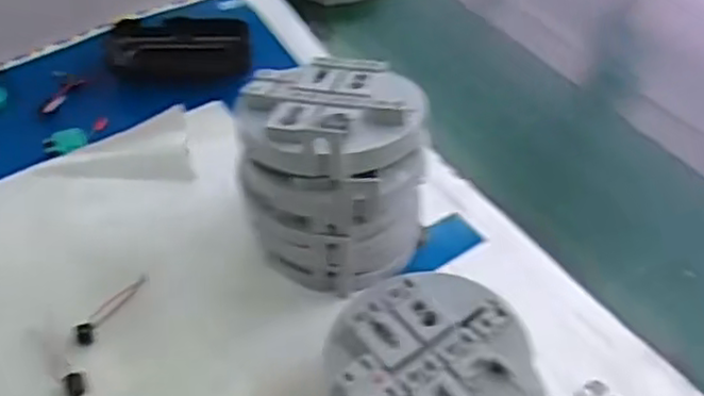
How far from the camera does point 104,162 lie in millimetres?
515

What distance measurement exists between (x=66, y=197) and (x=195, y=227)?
0.091 m

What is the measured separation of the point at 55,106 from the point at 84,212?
11.1 cm

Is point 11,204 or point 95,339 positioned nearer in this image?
point 95,339

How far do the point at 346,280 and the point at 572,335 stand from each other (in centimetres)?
14.0

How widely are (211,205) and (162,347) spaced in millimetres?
107

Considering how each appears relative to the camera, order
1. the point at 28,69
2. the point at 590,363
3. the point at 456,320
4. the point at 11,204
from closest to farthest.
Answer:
the point at 456,320 → the point at 590,363 → the point at 11,204 → the point at 28,69

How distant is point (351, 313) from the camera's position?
1.274 ft

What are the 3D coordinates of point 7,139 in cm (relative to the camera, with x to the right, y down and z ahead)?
(-24.3, -4.1, 52.6)

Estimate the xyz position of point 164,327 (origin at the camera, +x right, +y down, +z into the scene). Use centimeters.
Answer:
(-11.0, 7.5, 43.5)

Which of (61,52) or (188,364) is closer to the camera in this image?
(188,364)

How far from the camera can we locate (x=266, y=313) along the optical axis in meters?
0.443

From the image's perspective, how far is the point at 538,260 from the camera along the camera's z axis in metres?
0.481

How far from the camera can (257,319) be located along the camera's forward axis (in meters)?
0.440

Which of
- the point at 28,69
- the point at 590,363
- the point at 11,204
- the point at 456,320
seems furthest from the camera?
the point at 28,69

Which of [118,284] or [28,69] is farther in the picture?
[28,69]

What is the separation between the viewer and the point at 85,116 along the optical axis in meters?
0.552

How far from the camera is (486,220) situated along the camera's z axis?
504 millimetres

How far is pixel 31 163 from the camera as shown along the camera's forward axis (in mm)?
514

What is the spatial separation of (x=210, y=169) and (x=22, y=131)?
142 millimetres

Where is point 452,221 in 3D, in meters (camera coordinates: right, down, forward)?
(0.068, 0.016, 0.503)

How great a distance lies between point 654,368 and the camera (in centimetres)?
42.6

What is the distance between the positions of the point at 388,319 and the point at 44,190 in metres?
0.261
